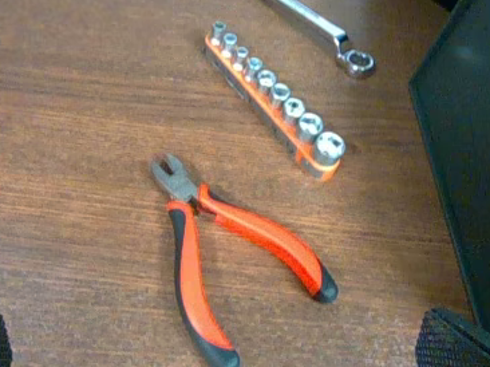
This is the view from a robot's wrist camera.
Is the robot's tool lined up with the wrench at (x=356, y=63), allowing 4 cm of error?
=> Nope
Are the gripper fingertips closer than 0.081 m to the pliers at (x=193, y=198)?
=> Nope
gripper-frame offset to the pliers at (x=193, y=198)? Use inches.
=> Left 0.4 in, then down 1.2 in, then forward 4.7 in
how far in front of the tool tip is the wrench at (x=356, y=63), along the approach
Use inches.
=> Roughly 8.8 in
